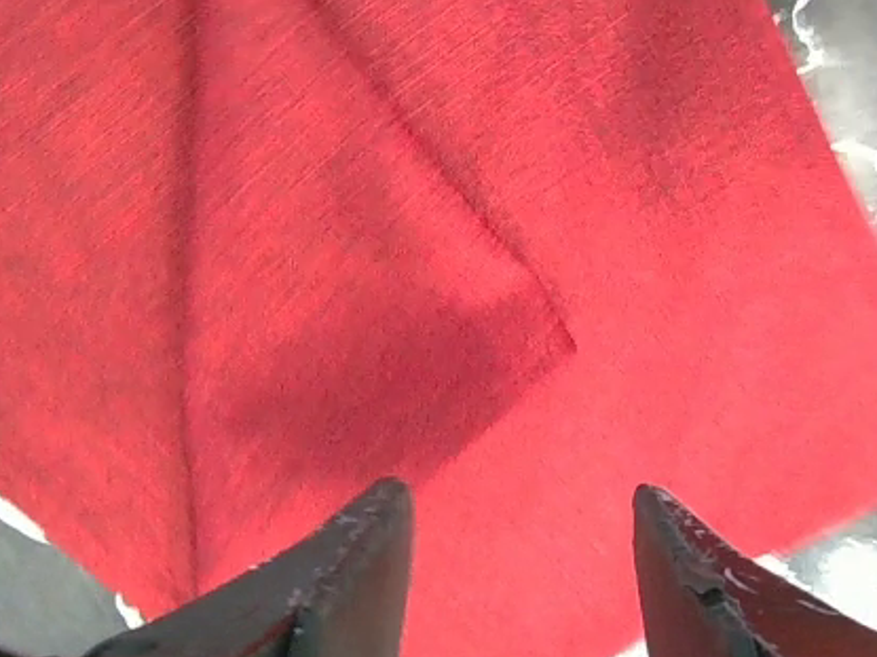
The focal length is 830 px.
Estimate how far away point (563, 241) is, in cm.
23.1
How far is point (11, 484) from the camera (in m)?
0.220
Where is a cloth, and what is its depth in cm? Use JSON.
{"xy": [284, 197], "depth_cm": 21.2}
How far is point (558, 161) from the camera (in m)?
0.224
